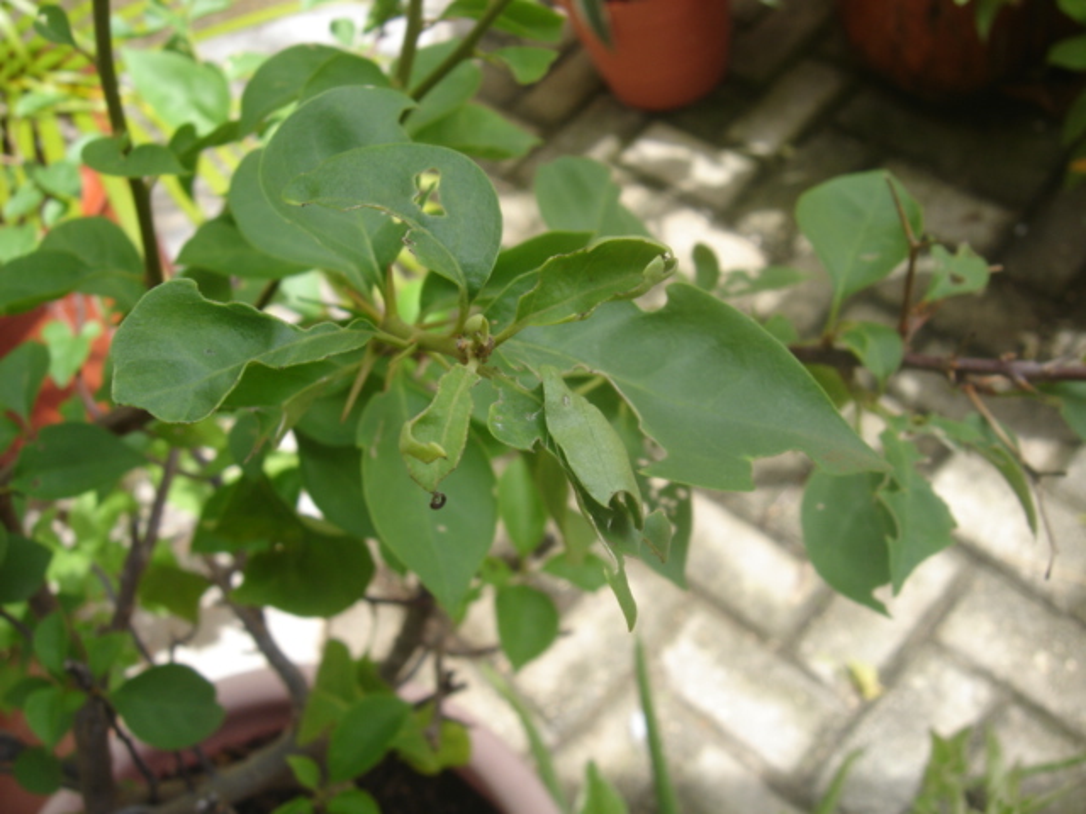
Need the bigger of the large green leaf at [703, 389] and the chewed leaf at [207, 351]. Answer in a sentence.
Answer: That would be the large green leaf.
Estimate the camera's range to the chewed leaf at [207, 351]. Answer in a sentence.
Answer: I'd estimate 35.5 cm.
gripper aperture needed for the chewed leaf at [207, 351]? Tell me briefly.
Answer: 2.9 cm, roughly.
Judging by the image, how wide do you think the large green leaf at [703, 389] is? Tell me briefly.
Answer: Approximately 4.2 cm.
